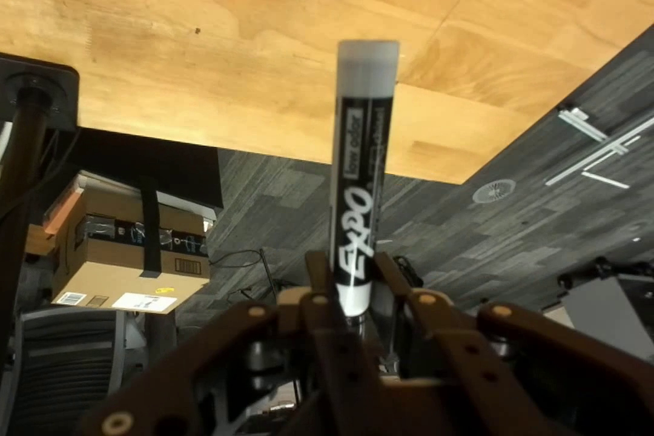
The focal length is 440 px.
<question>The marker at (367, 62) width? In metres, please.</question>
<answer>0.016 m</answer>
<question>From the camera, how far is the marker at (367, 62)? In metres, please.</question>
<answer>0.126 m</answer>
